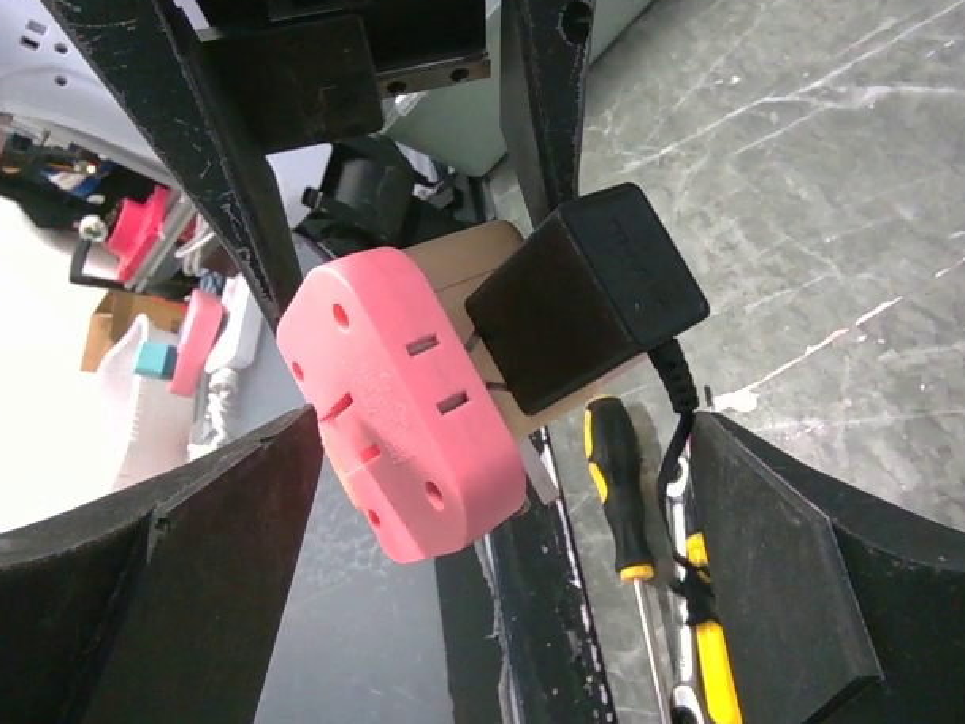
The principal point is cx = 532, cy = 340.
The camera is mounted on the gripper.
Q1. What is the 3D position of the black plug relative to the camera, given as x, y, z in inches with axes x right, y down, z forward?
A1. 0.5, -0.3, 5.5

